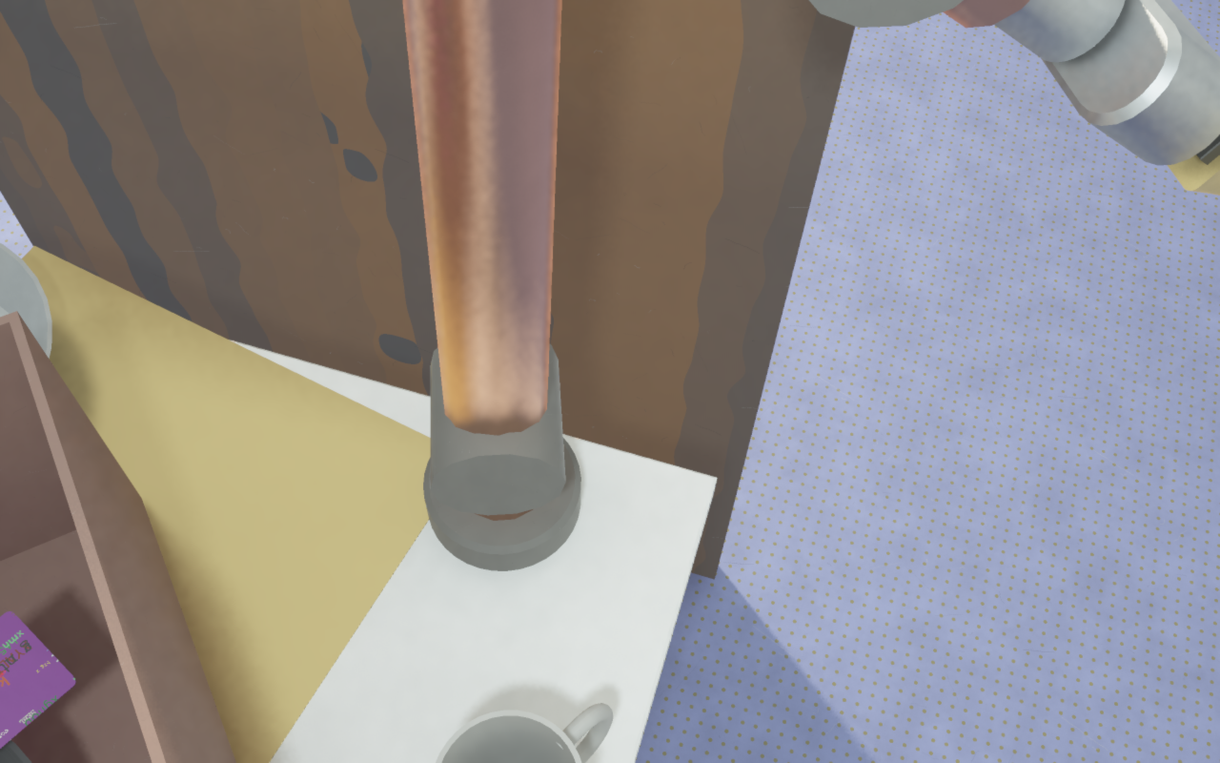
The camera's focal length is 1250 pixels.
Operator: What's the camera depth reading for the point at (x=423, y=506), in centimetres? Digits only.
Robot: 83.7
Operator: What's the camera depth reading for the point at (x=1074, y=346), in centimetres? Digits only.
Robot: 176.5
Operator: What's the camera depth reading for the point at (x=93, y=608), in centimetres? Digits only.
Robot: 79.0
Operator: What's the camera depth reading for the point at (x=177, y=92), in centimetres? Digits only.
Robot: 106.2
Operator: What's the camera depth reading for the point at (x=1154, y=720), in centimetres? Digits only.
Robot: 148.8
